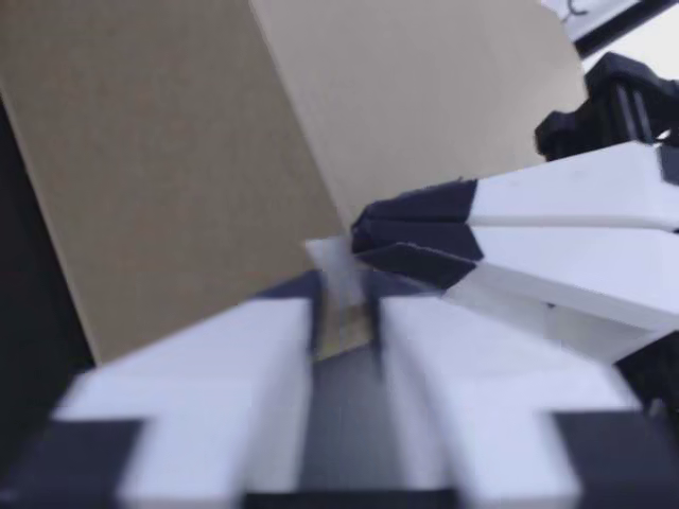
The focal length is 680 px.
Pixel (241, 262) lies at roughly 0.194 m from the camera.
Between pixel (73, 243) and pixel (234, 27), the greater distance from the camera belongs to pixel (73, 243).
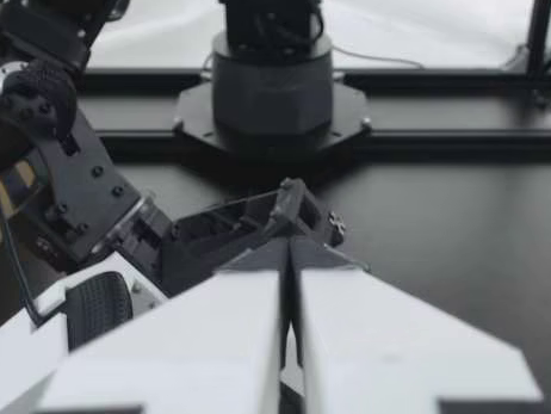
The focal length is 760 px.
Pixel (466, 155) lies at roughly 0.744 m from the camera.
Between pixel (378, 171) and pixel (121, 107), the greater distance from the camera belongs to pixel (121, 107).
